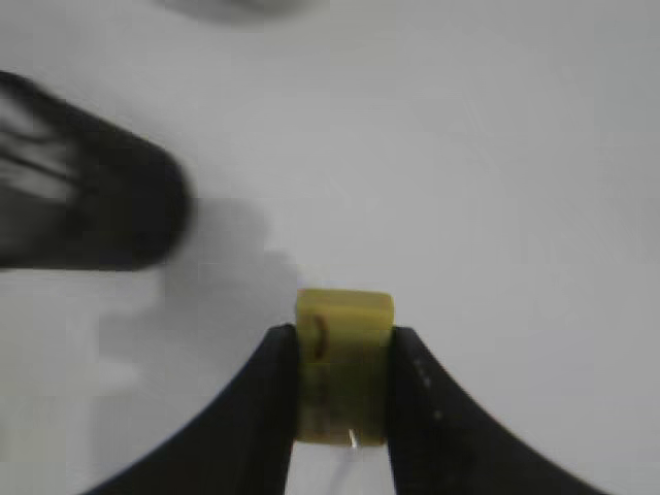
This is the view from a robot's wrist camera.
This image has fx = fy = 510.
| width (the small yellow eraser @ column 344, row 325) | 1.8 centimetres |
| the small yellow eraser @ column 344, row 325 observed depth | 10.4 centimetres |
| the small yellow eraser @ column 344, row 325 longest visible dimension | 3.3 centimetres |
